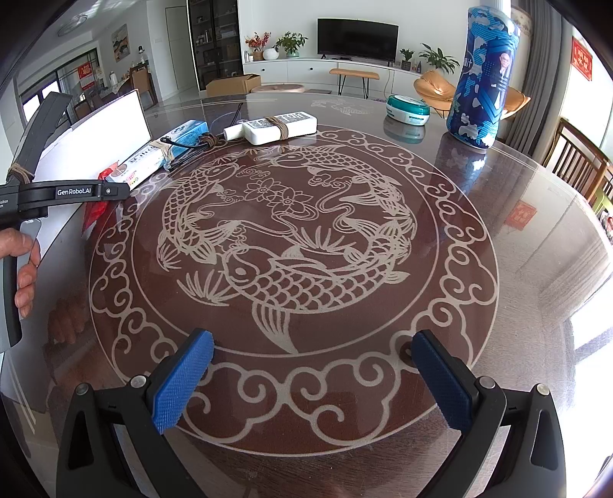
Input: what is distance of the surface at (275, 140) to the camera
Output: Roughly 23.7 centimeters from the viewpoint.
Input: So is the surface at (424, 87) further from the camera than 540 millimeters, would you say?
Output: yes
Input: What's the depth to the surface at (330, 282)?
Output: About 13.6 centimeters from the camera.
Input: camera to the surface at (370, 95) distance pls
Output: 203.1 centimeters, roughly.
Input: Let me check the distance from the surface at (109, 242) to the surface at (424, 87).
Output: ~195.4 centimeters
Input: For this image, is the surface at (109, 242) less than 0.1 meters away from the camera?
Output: no
